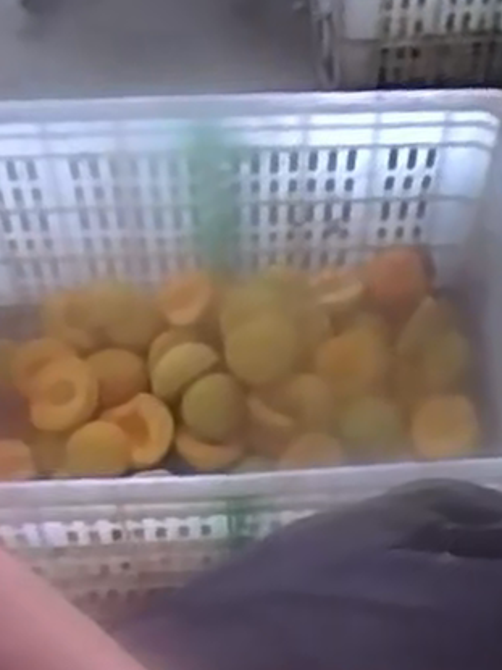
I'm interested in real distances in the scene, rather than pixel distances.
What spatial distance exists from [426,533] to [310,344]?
48.5 cm

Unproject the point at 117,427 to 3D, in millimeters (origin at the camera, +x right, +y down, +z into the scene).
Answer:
(-123, 86, 1129)

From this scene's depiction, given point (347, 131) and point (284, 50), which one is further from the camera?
point (284, 50)

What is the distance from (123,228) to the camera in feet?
3.796

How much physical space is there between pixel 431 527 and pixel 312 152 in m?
0.490

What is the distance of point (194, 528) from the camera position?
3.071 feet

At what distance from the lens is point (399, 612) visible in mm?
648

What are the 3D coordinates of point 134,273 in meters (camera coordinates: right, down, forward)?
(-0.113, -0.059, 1.206)

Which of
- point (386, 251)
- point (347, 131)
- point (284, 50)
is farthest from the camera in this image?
point (284, 50)

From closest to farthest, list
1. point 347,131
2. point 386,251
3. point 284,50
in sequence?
point 347,131 → point 386,251 → point 284,50

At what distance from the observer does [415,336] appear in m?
1.145

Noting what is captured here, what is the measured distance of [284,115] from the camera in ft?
3.463

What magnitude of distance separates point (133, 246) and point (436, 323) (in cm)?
29.9

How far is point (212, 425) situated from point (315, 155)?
0.261 m

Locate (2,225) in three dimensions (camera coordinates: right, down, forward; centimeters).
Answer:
(-22.9, -10.1, 114.9)

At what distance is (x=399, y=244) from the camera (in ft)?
3.917

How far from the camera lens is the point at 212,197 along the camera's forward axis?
112.9cm

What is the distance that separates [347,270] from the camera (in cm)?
120.9

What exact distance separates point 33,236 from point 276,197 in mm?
232

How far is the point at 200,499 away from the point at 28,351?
1.209 ft

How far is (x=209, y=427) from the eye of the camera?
1.116 meters
